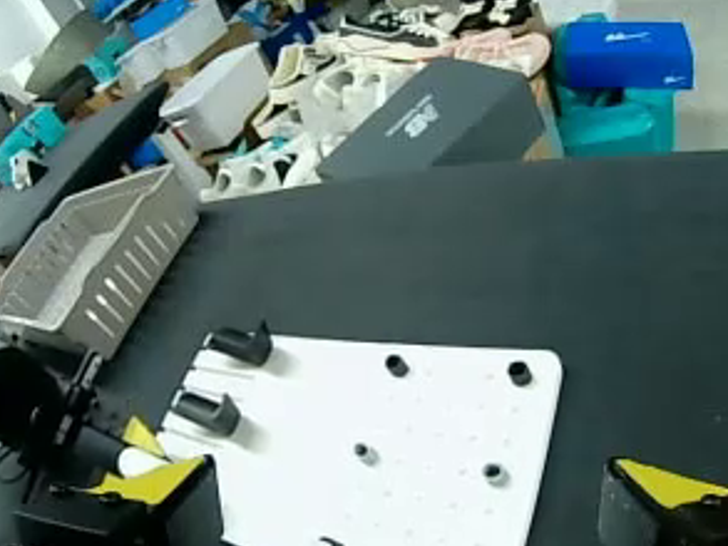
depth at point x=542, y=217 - 37.1 centimeters
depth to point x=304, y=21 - 326.3 centimeters
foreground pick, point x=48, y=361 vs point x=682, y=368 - point x=682, y=368
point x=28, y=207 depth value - 134.8 centimeters
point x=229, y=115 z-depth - 177.2 centimeters
